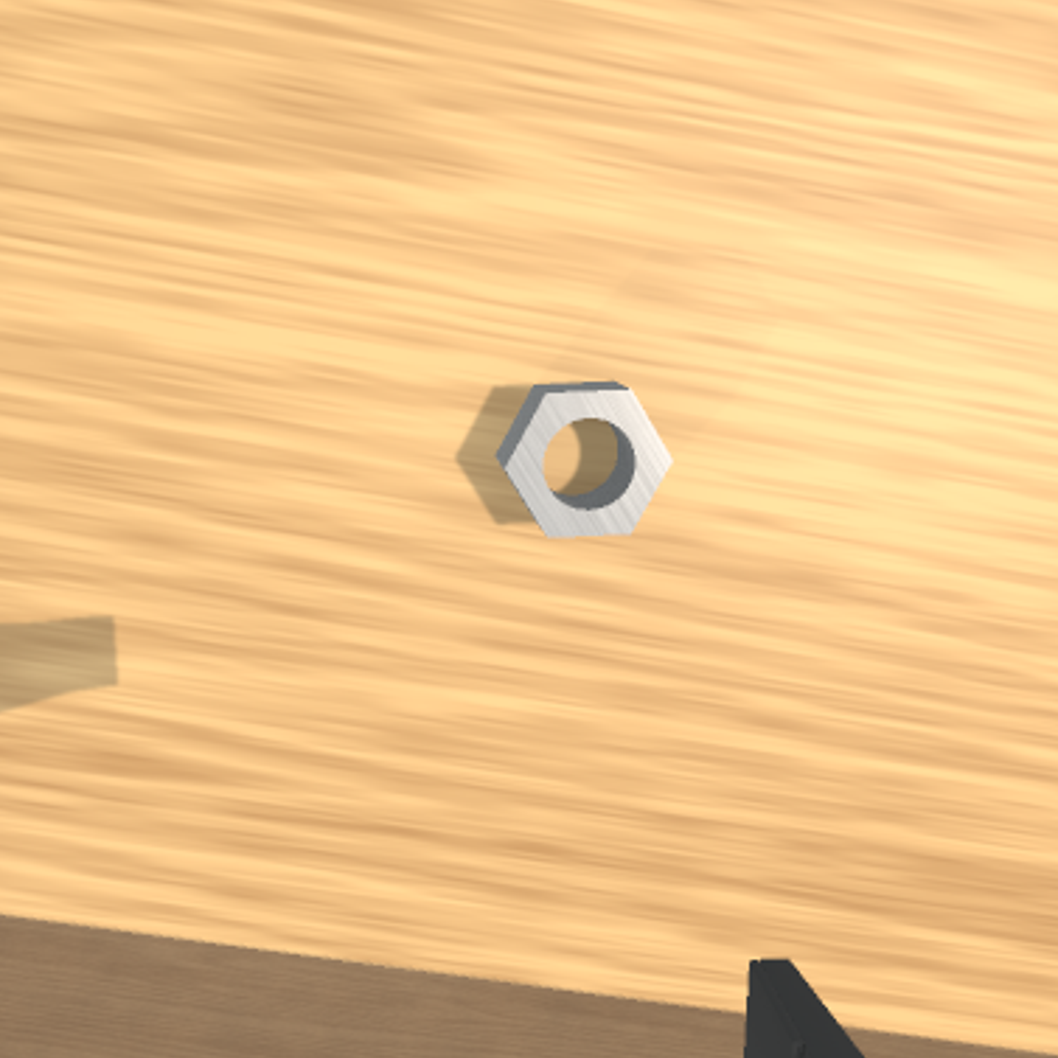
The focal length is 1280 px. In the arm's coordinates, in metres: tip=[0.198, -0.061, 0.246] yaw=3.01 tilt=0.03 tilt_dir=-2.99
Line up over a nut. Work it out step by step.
Nut: pixel (624, 478)
Where the gripper would land: (343, 609)
Error right in the image ≈ 0.076 m
Error up in the image ≈ 0.038 m
Image right, in the arm's axes = (cos(yaw), sin(yaw)) = (cos(3.01), sin(3.01)) = (-0.991, 0.131)
Image up, in the arm's axes = (-sin(yaw), cos(yaw)) = (-0.131, -0.991)
Move = error right × image right + error up × image up = 0.076 × (-0.991, 0.131) + 0.038 × (-0.131, -0.991) = (-0.080, -0.028) m
New position = tip + move = (0.198, -0.061) + (-0.080, -0.028) = (0.118, -0.089) m
Length of the move = √((-0.080)² + (-0.028)²) = 0.085 m
Lined up to begin with (within 0.02 m)? 0.085 ≥ 0.02, so no
